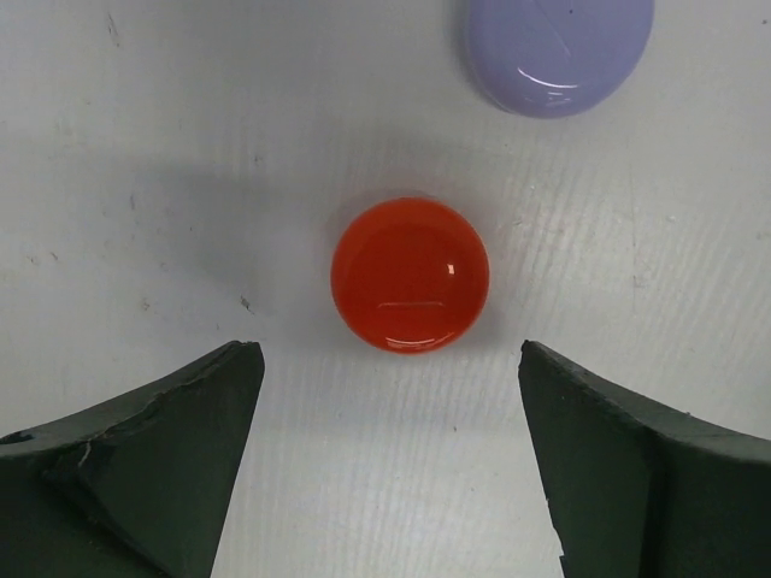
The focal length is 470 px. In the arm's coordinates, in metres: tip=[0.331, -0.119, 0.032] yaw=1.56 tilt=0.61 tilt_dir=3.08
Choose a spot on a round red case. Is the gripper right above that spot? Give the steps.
Round red case: at (410, 275)
Going straight down, the gripper lands at: (386, 350)
Offset right in the image ≈ 0.007 m
Offset up in the image ≈ 0.026 m
Image right, in the arm's axes = (cos(yaw), sin(yaw)) = (cos(1.56), sin(1.56)) = (0.011, 1.000)
Image up, in the arm's axes = (-sin(yaw), cos(yaw)) = (-1.000, 0.011)
Move = offset right × image right + offset up × image up = 0.007 × (0.011, 1.000) + 0.026 × (-1.000, 0.011) = (-0.026, 0.007) m
Goal = tip + move = (0.331, -0.119) + (-0.026, 0.007) = (0.305, -0.112) m
Distance to move = √((-0.026)² + 0.007²) = 0.027 m
Lined up (within 0.02 m)? 0.027 ≥ 0.02, so no
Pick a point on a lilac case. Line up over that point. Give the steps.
Lilac case: at (560, 49)
Going straight down, the gripper lands at: (386, 350)
Offset right in the image ≈ 0.046 m
Offset up in the image ≈ 0.087 m
Image right, in the arm's axes = (cos(yaw), sin(yaw)) = (cos(1.56), sin(1.56)) = (0.011, 1.000)
Image up, in the arm's axes = (-sin(yaw), cos(yaw)) = (-1.000, 0.011)
Move = offset right × image right + offset up × image up = 0.046 × (0.011, 1.000) + 0.087 × (-1.000, 0.011) = (-0.086, 0.047) m
Goal = tip + move = (0.331, -0.119) + (-0.086, 0.047) = (0.245, -0.072) m
Distance to move = √((-0.086)² + 0.047²) = 0.098 m
Lined up before moving (within 0.02 m)? 0.098 ≥ 0.02, so no
